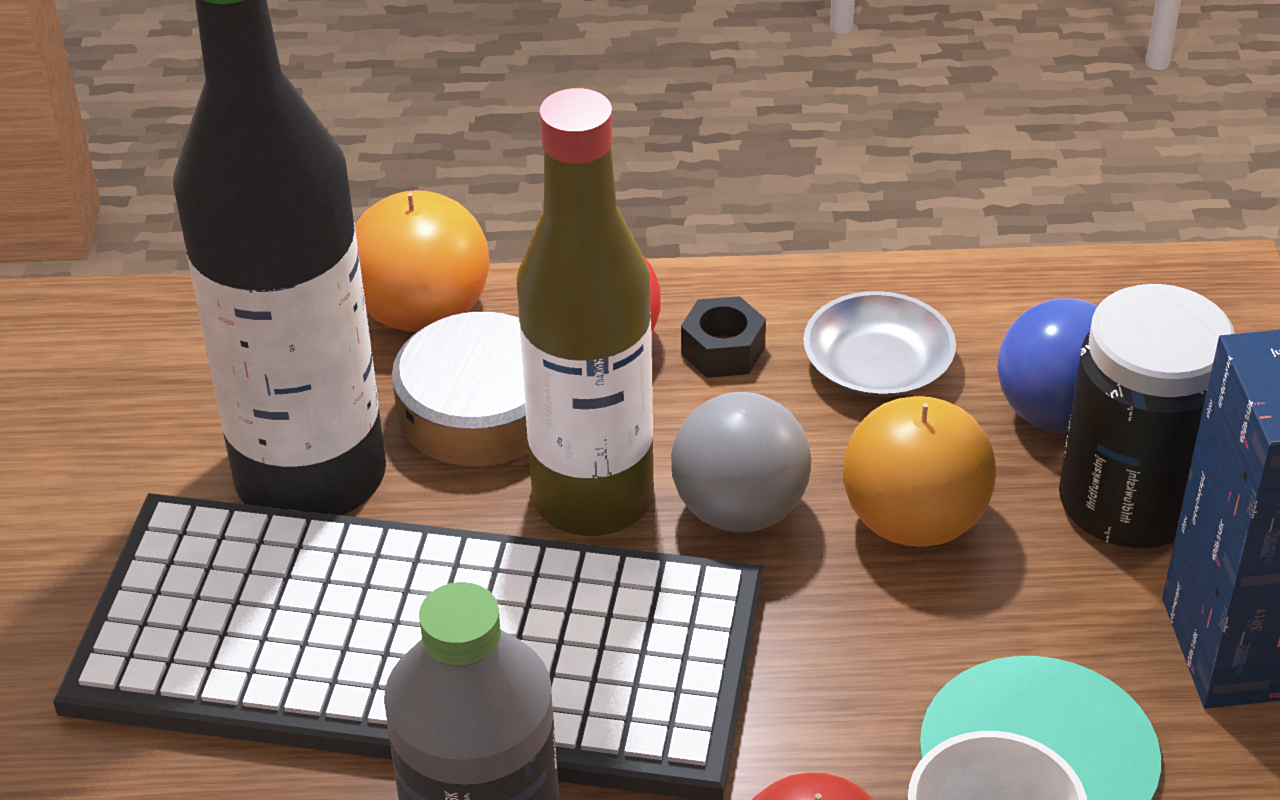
Estimate the distance between the camera and point column 195, row 554. (Unit: centimeters)
105.9
What's the z-distance of the jar at column 1138, row 412 from the camera in centimeters?
100.8
Depth estimate for point column 458, row 376, please. (Unit: centimeters)
111.8
